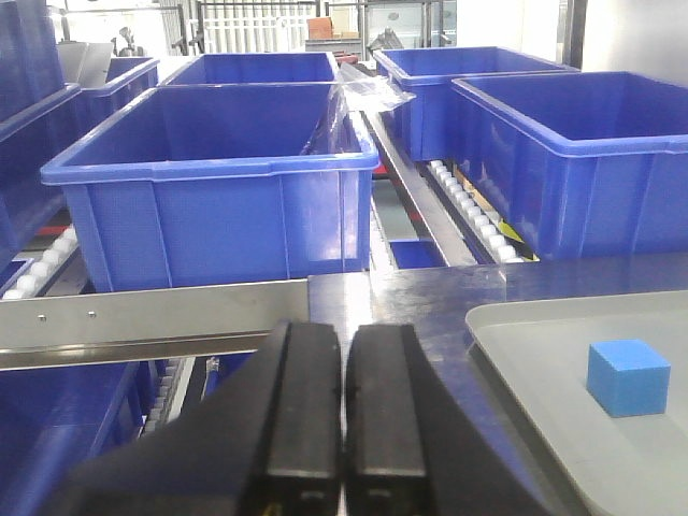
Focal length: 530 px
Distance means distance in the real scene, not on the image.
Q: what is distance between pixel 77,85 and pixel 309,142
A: 415 mm
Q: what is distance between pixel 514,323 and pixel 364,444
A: 416 mm
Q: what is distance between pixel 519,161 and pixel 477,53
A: 797 mm
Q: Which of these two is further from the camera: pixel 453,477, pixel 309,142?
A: pixel 309,142
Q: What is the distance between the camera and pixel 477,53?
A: 1395 mm
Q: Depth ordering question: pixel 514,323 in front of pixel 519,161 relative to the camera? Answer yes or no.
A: yes
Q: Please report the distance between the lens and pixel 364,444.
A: 77 mm
